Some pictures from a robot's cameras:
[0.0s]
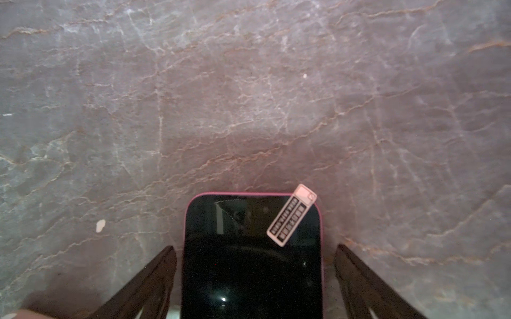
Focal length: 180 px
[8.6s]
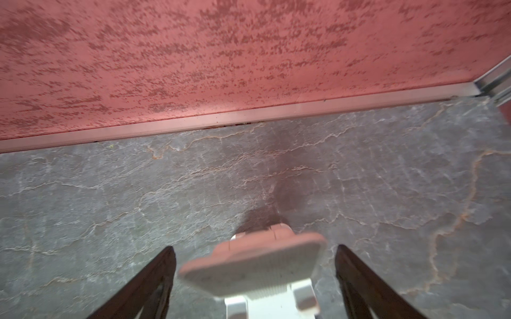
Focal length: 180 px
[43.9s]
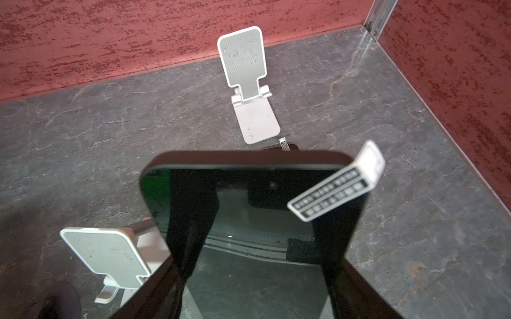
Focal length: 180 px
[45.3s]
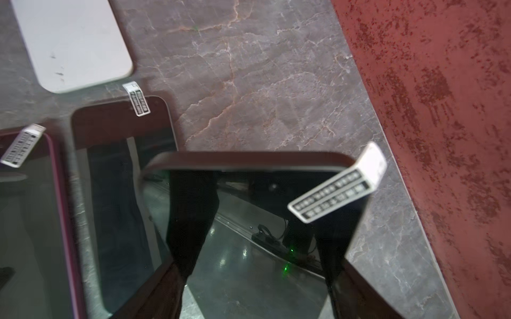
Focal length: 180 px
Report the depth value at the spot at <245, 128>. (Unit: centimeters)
About 18.1 centimetres.
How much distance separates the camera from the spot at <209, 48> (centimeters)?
About 18.9 centimetres.
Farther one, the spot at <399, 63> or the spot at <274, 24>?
The spot at <399, 63>.
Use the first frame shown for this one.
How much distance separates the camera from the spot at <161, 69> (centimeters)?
About 11.8 centimetres.
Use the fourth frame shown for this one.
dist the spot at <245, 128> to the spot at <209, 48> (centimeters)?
About 8.9 centimetres.
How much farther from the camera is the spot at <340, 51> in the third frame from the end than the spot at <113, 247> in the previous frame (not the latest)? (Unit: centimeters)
3.5 centimetres.
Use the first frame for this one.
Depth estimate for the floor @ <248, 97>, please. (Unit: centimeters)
About 11.2 centimetres.
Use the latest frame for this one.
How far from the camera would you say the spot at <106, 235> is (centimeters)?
About 13.0 centimetres.
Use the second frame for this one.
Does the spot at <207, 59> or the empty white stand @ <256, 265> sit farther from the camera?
The spot at <207, 59>.
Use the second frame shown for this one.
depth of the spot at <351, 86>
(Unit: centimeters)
About 24.5 centimetres.
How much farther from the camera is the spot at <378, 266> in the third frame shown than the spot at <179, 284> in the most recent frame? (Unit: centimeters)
14.0 centimetres.
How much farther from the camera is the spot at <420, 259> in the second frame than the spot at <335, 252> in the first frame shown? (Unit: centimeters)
7.3 centimetres.
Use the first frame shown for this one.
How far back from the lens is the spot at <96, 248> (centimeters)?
About 10.5 centimetres.
